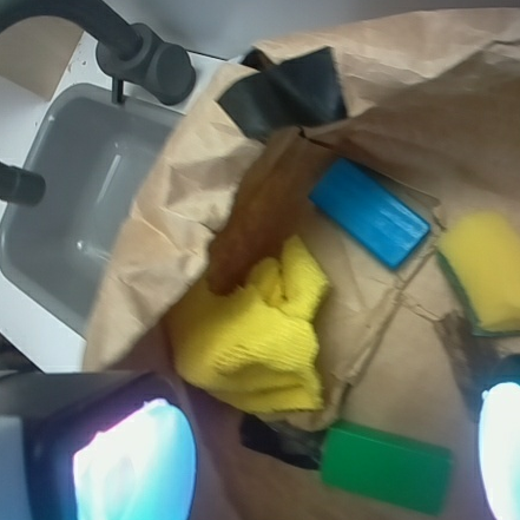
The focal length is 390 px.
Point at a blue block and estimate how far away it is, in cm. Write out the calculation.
Pixel: (368, 212)
Edges: (324, 175), (414, 249)
Apparent size = sqrt((414 - 324)**2 + (249 - 175)**2) = 117 px
Physical size ~ 6.2 cm
Distance from the camera = focal length * physical size / apparent size = 390 * 6.2 / 117 = 20.7 cm
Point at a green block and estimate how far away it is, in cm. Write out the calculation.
Pixel: (386, 466)
Edges: (322, 450), (450, 485)
Apparent size = sqrt((450 - 322)**2 + (485 - 450)**2) = 133 px
Physical size ~ 6.3 cm
Distance from the camera = focal length * physical size / apparent size = 390 * 6.3 / 133 = 18.5 cm
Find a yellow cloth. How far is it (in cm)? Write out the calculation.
Pixel: (256, 334)
Edges: (171, 341), (312, 322)
Apparent size = sqrt((312 - 171)**2 + (341 - 322)**2) = 142 px
Physical size ~ 6.3 cm
Distance from the camera = focal length * physical size / apparent size = 390 * 6.3 / 142 = 17.3 cm
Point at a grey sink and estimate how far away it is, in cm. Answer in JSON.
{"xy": [84, 195], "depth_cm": 37.7}
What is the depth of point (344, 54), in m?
0.12
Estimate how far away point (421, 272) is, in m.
0.20
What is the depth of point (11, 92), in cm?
36.5
